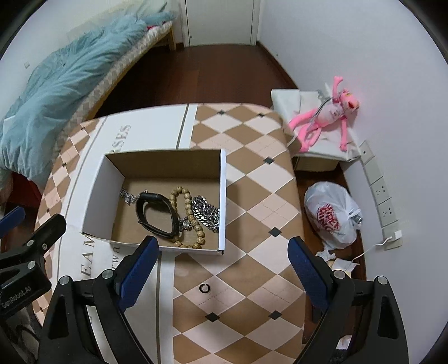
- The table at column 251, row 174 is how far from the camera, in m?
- 0.272 m.
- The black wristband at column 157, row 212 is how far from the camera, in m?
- 0.242 m.
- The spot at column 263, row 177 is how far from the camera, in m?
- 0.269 m.
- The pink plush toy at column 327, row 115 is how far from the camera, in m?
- 0.597 m.
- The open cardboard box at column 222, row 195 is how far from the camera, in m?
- 0.179 m.
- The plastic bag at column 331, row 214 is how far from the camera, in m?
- 0.503 m.
